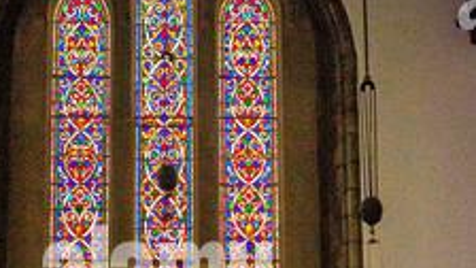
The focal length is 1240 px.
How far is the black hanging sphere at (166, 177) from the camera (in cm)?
754.7
